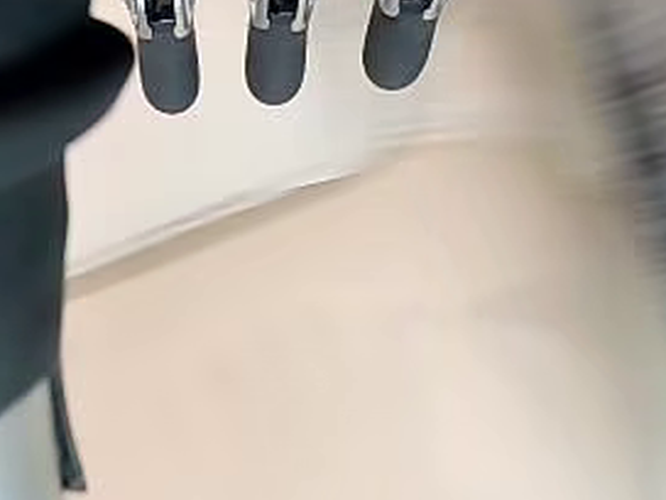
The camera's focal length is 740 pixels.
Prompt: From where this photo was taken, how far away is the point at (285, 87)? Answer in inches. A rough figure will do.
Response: The point at (285, 87) sits about 7 in away.

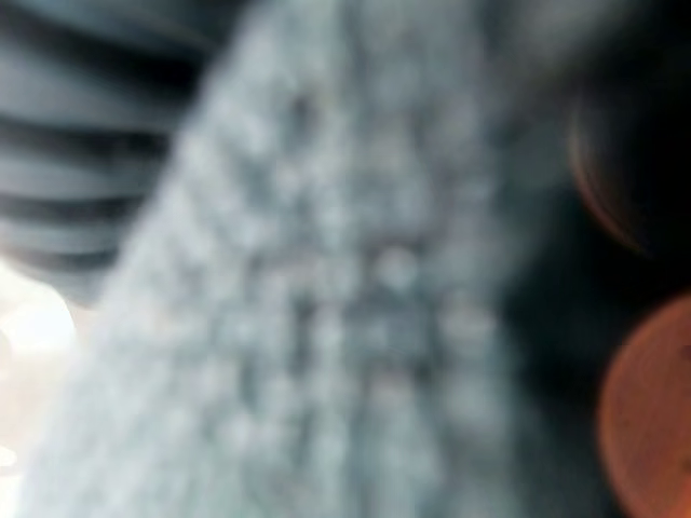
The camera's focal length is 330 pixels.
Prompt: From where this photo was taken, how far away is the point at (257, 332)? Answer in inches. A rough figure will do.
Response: The point at (257, 332) sits about 3 in away.

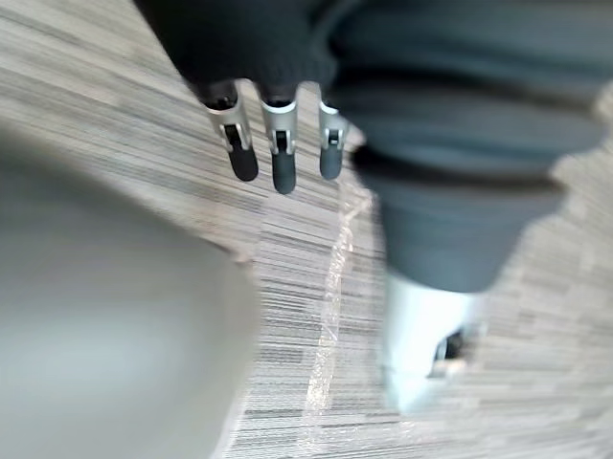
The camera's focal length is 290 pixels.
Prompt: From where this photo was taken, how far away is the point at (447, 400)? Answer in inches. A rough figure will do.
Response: The point at (447, 400) sits about 29 in away.

